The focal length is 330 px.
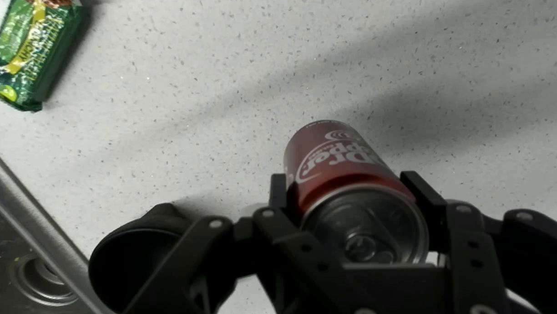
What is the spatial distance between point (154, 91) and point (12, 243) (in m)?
0.44

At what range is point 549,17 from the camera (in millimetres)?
265

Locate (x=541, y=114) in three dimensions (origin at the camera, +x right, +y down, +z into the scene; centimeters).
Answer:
(24.0, -3.9, 30.0)

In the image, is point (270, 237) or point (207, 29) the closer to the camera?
point (270, 237)

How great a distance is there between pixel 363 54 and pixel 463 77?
9.1 cm

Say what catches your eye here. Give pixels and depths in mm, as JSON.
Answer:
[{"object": "can", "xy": [337, 154], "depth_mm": 150}, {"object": "bowl", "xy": [129, 264], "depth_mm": 311}]

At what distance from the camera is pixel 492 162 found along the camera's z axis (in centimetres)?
32.2

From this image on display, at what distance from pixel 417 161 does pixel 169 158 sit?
240 mm

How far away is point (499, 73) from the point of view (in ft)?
0.93

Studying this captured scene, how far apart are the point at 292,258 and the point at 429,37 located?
253 millimetres

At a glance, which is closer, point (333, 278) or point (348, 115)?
point (333, 278)

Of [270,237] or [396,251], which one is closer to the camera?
[270,237]

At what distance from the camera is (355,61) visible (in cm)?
28.1

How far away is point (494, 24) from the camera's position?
10.52 inches

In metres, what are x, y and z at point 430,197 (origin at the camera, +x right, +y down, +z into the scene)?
(0.064, 0.017, 0.138)

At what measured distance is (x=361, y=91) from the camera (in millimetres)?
292

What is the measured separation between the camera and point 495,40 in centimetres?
27.3

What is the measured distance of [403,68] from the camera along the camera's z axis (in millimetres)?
283
